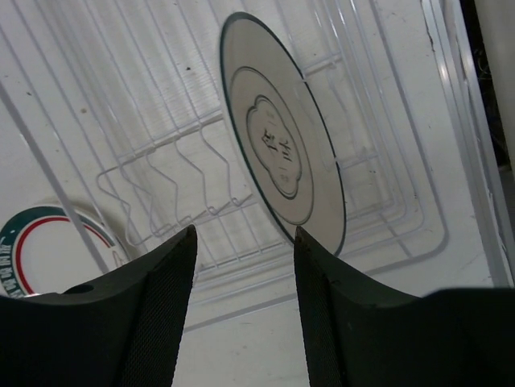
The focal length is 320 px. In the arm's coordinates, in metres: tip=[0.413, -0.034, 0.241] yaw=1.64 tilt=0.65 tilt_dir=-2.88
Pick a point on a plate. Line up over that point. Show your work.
Plate: pixel (45, 258)
Where the gripper would land: (280, 164)
Offset right in the picture ≈ -0.331 m
Offset up in the picture ≈ -0.142 m
Picture right, in the arm's axes = (cos(yaw), sin(yaw)) = (cos(1.64), sin(1.64)) = (-0.069, 0.998)
Picture up, in the arm's axes = (-sin(yaw), cos(yaw)) = (-0.998, -0.069)
Move = offset right × picture right + offset up × picture up = -0.331 × (-0.069, 0.998) + (-0.142) × (-0.998, -0.069) = (0.165, -0.321) m
New position = tip + move = (0.413, -0.034) + (0.165, -0.321) = (0.578, -0.355) m
Length of the move = √(0.165² + (-0.321)²) = 0.361 m
Lined up to begin with (within 0.02 m)? 0.361 ≥ 0.02, so no
